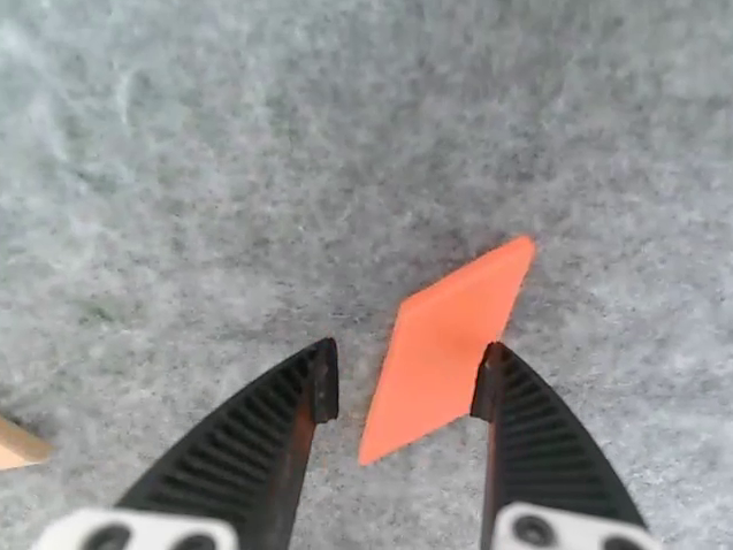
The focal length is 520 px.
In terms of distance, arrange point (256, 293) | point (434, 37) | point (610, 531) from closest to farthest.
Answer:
point (610, 531)
point (434, 37)
point (256, 293)

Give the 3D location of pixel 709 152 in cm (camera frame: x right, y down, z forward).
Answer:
(8.3, -3.0, 12.4)

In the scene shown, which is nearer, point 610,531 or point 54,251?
point 610,531

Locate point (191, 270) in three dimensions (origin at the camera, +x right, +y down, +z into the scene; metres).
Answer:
(-0.045, -0.001, 0.136)

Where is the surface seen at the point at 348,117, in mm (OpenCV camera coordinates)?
(-4, -37, 122)

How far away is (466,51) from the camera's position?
0.117m

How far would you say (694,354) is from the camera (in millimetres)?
143

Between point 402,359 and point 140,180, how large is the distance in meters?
0.079

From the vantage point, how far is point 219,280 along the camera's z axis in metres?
0.137

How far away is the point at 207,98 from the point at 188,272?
0.044 metres

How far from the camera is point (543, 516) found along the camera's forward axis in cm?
7.5

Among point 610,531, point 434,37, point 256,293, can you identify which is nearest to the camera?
point 610,531

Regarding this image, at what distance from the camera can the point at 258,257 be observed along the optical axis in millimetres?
134

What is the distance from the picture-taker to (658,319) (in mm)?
139

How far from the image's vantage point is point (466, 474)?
0.516 ft

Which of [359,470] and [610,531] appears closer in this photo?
[610,531]

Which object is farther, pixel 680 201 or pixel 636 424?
pixel 636 424

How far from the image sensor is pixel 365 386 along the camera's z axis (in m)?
0.147

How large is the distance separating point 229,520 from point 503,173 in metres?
0.095

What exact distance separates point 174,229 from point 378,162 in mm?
54

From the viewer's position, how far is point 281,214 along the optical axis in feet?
0.428

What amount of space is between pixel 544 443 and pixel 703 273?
77 millimetres

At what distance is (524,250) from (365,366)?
5.3 centimetres
